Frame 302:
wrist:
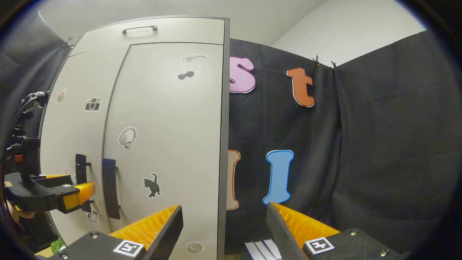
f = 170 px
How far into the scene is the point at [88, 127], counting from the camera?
Close to 26.1 cm.
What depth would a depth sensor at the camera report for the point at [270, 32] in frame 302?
It's roughly 158.8 cm from the lens.
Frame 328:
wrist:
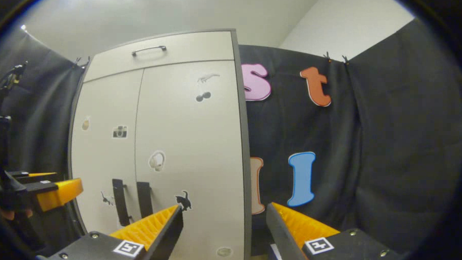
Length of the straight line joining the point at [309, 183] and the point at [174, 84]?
The distance is about 74.2 cm.
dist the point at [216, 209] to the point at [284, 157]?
It comes to 47.2 cm.
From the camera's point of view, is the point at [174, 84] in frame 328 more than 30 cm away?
Yes
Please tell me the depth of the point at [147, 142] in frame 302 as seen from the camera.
Estimated at 29.2 cm.
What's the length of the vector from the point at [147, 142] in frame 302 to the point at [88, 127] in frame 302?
About 15.9 cm.
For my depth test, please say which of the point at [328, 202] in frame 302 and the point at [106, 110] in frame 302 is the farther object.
The point at [328, 202] in frame 302, by depth.
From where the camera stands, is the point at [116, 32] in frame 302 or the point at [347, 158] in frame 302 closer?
I'd say the point at [116, 32] in frame 302.
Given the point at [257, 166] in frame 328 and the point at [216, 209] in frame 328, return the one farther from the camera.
The point at [257, 166] in frame 328, it's more distant.
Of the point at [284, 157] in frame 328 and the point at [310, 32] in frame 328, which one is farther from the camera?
I'd go with the point at [310, 32] in frame 328.
